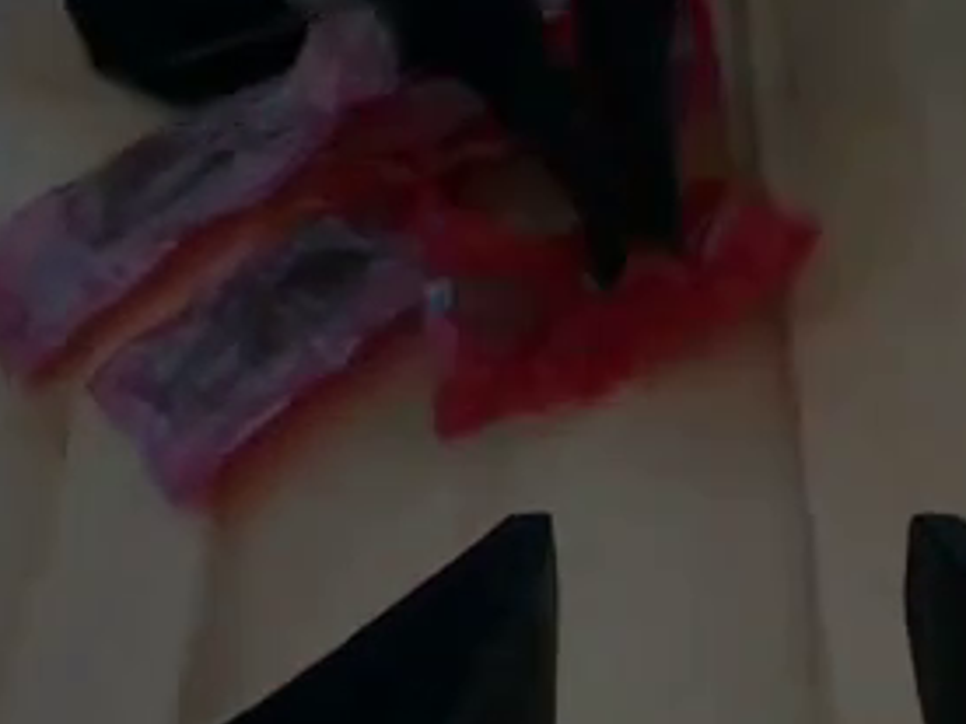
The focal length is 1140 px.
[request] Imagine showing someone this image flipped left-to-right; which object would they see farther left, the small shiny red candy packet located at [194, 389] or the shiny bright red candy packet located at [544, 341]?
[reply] the shiny bright red candy packet
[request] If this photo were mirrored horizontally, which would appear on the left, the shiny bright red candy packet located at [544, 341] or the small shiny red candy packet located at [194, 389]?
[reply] the shiny bright red candy packet
